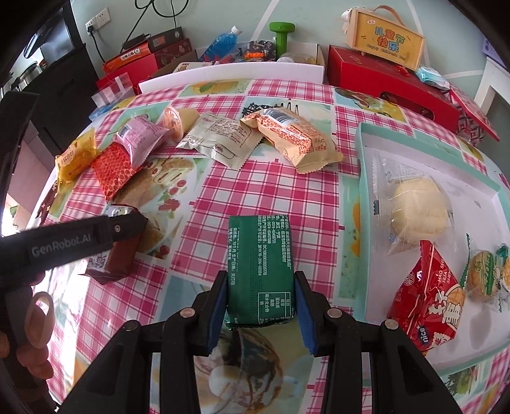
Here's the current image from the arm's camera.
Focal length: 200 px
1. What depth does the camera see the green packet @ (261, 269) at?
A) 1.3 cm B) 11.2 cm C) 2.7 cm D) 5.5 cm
B
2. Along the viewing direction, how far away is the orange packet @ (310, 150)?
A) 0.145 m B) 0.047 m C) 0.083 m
A
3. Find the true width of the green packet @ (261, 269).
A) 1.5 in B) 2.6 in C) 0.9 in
A
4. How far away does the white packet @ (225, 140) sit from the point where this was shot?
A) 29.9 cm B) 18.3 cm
B
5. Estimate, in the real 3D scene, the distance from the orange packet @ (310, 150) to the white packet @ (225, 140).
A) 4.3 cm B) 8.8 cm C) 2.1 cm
B
